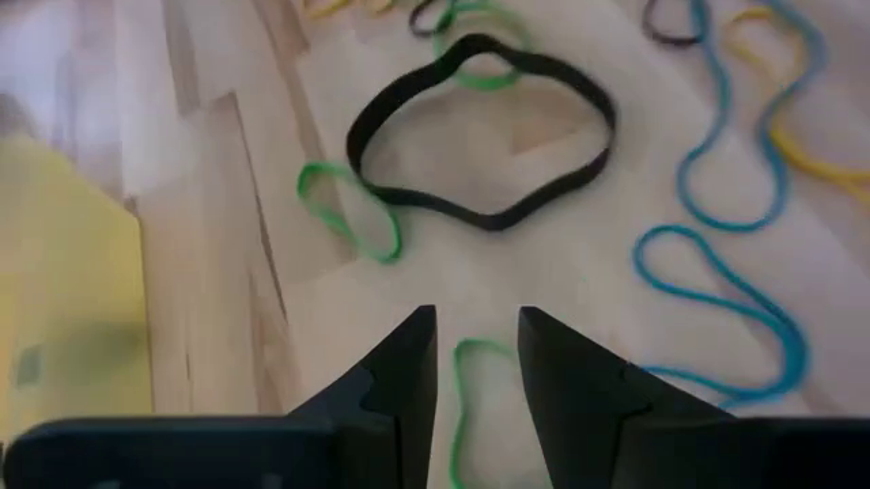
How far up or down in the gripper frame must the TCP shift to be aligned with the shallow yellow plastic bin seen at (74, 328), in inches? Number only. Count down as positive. 1.6
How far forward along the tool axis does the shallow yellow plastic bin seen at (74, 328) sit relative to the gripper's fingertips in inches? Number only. 2.6
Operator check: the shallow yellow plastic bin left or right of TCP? left
